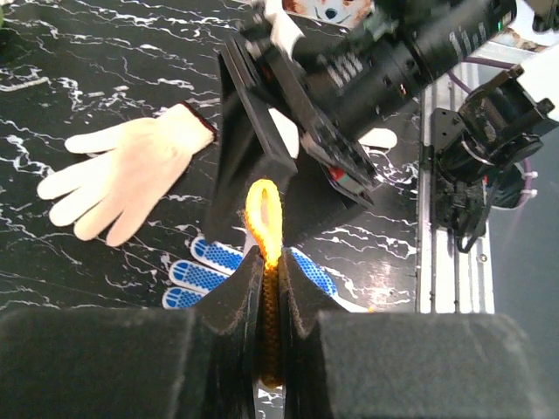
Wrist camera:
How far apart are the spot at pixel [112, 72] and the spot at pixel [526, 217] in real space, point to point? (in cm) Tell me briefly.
I'd say 60.7 cm.
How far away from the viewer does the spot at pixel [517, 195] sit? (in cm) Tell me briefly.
I'd say 47.0 cm.
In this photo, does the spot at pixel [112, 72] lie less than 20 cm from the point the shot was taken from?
no
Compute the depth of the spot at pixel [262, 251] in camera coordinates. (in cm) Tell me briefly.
Somewhere near 12.7 cm.
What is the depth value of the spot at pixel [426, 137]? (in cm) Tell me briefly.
About 49.8 cm from the camera.
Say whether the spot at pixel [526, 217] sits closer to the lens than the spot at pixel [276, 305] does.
no
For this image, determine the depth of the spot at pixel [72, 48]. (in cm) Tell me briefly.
About 49.3 cm from the camera.
